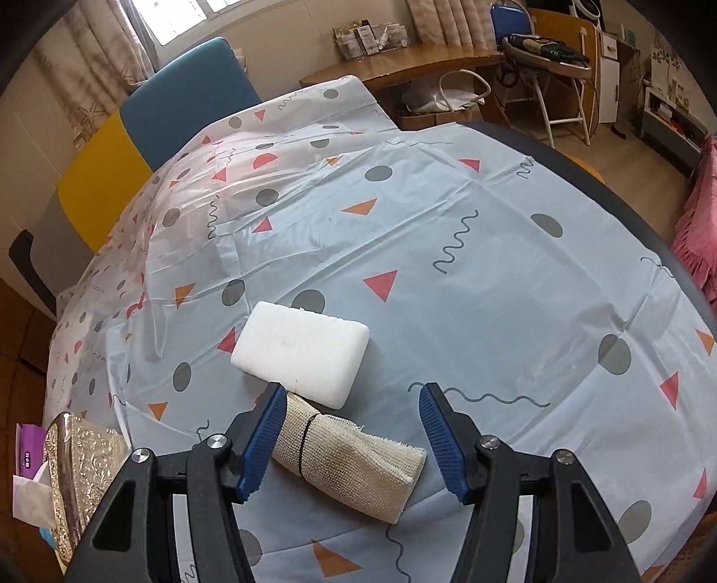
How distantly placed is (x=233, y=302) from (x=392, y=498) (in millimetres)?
222

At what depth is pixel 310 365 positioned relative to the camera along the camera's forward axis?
0.173 meters

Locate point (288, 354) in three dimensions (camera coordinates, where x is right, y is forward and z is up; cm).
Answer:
(-4.3, 18.2, -2.8)

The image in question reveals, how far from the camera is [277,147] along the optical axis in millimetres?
358

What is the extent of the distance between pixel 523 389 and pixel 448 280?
0.093 meters

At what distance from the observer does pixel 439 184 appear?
0.783ft

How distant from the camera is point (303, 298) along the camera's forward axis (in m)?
0.227

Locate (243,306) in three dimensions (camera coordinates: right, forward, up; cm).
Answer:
(-10.2, 24.6, 0.6)

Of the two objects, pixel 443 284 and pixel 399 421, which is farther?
pixel 443 284

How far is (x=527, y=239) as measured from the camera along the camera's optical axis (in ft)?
0.598

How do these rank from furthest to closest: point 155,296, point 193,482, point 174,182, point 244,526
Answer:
point 174,182 > point 155,296 > point 244,526 > point 193,482

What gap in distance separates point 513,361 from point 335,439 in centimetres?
11.5

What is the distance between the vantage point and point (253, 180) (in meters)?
0.325

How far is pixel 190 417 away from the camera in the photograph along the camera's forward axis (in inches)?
8.19

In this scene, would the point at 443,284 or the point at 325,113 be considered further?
the point at 325,113

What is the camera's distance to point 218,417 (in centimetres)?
19.9

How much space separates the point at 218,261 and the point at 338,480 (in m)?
0.259

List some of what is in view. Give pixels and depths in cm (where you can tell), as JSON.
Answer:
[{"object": "white sponge", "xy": [300, 354], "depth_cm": 17.9}, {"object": "wooden desk", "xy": [403, 67]}, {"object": "rolled beige cloth", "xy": [350, 462], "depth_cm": 12.5}]
